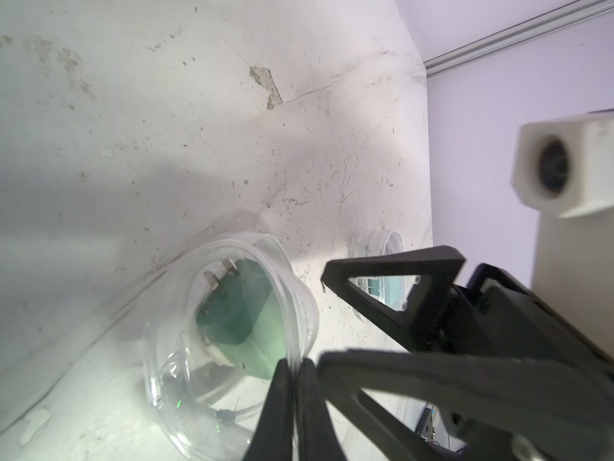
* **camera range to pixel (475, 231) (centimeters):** 66
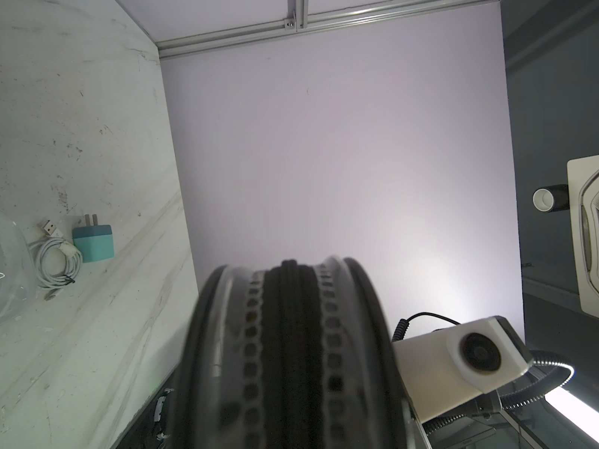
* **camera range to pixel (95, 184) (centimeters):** 39
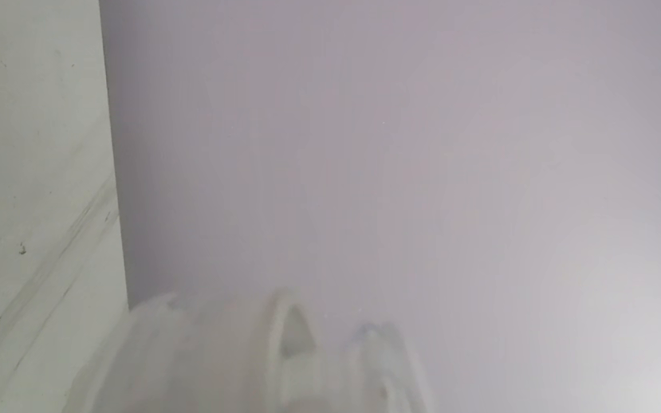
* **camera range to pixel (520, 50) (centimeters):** 66
